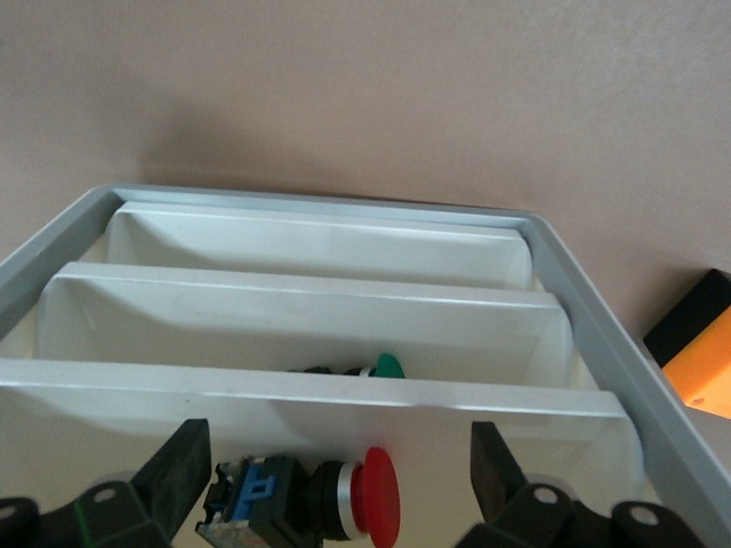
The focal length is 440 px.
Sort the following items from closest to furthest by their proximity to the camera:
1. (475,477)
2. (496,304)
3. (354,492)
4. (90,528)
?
1. (90,528)
2. (475,477)
3. (354,492)
4. (496,304)

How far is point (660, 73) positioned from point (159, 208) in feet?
0.97

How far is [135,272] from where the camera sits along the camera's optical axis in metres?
0.22

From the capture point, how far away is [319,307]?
22.5 centimetres

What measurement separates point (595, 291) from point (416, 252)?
10.7cm

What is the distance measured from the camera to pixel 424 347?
242 mm

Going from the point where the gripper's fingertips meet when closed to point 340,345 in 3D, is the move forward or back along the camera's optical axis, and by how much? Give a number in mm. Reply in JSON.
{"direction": "forward", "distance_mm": 81}

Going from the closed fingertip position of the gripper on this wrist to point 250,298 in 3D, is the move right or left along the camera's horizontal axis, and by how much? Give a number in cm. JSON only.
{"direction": "left", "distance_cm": 4.9}

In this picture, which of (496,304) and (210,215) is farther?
(210,215)

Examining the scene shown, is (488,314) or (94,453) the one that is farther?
(488,314)

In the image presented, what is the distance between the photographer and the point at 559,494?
104 millimetres

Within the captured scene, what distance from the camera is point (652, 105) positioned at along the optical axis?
9.82 inches

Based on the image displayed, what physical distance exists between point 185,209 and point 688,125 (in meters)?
0.30

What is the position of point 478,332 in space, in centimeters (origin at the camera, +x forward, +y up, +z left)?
(23.2, -2.8, -5.7)

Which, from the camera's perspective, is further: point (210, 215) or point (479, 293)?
point (210, 215)

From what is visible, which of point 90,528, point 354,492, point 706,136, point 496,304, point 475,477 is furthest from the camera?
point 706,136

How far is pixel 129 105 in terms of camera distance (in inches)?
10.17

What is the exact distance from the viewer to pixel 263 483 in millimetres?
173

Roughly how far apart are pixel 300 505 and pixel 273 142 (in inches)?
7.85

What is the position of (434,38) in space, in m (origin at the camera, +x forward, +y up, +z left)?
(0.233, 0.128, -0.035)

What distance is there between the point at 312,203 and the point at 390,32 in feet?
0.34

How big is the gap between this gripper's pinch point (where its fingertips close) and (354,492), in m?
0.03

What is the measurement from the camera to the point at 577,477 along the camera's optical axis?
7.19 inches

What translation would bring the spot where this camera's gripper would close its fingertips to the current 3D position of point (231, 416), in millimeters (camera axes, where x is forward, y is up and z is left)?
(3, 10, 42)

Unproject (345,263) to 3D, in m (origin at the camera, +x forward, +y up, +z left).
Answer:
(0.289, 0.010, 0.015)

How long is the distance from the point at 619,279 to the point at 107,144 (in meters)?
0.36

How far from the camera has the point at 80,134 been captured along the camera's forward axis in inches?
10.58
